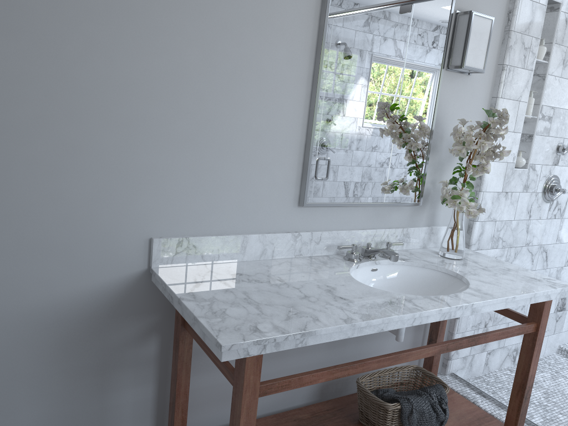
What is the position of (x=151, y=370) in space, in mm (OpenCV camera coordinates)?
(-505, 602, 1877)

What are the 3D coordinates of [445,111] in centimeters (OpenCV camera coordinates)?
(78, -49, 238)

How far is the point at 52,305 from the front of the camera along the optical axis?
5.36 feet

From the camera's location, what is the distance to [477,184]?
2.60m

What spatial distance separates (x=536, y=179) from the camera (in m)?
5.05

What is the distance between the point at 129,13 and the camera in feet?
5.10

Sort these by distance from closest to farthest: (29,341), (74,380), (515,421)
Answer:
(29,341), (74,380), (515,421)

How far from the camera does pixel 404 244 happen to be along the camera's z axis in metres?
2.41

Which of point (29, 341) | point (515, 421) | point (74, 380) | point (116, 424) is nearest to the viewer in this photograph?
point (29, 341)

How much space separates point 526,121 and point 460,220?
3723mm

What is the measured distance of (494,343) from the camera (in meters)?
4.84

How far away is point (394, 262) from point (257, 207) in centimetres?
70

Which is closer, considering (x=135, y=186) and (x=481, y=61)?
(x=135, y=186)

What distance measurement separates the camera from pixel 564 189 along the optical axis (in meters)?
4.84

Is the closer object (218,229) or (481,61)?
(218,229)

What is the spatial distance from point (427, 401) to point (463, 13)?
171 centimetres

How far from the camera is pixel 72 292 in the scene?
1657 mm

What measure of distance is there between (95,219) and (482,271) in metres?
1.62

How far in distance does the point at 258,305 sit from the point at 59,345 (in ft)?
2.36

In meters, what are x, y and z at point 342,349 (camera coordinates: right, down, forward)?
(0.28, 0.66, 2.38)

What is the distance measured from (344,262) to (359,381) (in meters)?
0.54

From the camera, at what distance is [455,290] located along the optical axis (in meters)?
2.06

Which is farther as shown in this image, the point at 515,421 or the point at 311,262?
the point at 515,421
